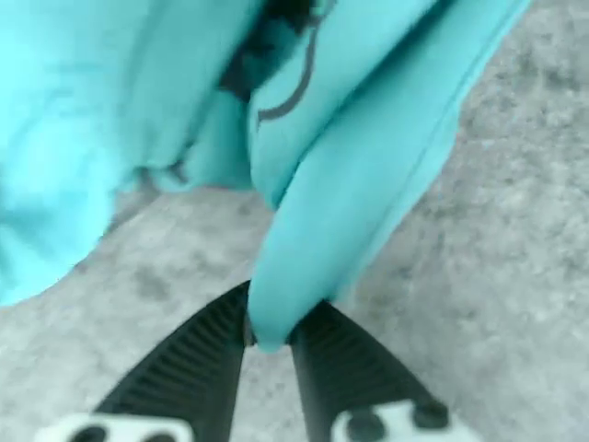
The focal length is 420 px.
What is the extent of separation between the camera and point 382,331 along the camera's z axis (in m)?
0.191

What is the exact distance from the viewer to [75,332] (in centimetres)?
21.2

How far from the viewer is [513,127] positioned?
0.175 m

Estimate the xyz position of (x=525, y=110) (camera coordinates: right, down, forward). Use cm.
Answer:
(9.8, -4.4, 17.3)

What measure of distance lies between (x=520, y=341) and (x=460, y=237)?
0.062 m

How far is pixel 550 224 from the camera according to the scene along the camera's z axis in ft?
0.583

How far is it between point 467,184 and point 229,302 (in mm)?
115

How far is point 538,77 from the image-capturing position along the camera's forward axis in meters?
0.169

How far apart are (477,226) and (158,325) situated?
6.14 inches

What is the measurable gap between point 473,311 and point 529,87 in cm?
9.7

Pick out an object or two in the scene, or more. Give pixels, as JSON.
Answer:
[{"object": "teal shirt", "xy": [350, 203]}]

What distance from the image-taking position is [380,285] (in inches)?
7.18

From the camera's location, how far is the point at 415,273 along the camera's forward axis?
0.588ft

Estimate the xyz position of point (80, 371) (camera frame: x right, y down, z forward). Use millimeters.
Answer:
(-109, 81, 222)

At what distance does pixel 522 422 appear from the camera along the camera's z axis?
0.215 meters
